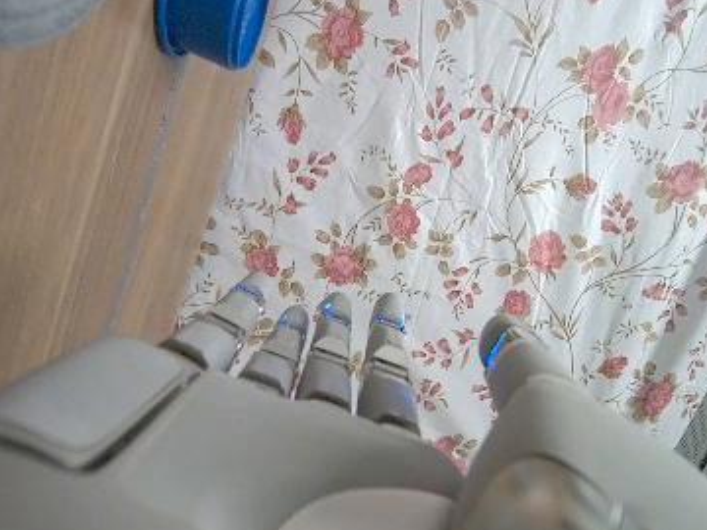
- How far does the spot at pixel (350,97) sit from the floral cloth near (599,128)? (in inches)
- Approximately 14.2 in.
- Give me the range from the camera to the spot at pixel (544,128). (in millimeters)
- Approximately 639 mm.
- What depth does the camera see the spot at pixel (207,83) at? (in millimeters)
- Approximately 406 mm.
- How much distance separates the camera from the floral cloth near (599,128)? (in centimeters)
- Approximately 64.3 cm.
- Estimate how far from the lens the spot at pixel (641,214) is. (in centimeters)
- Approximately 66.8 cm.
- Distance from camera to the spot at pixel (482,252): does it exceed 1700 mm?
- No.
